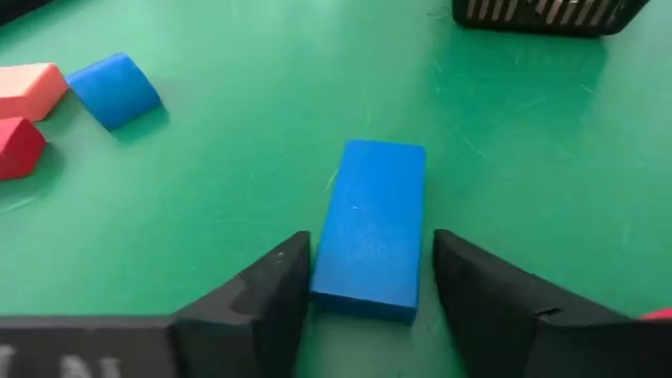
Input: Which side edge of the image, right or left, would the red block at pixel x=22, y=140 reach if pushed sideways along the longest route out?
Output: right
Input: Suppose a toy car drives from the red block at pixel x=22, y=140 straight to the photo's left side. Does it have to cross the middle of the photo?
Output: no
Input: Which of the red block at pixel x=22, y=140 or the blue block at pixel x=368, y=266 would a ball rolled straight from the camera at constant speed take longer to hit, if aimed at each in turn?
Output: the red block
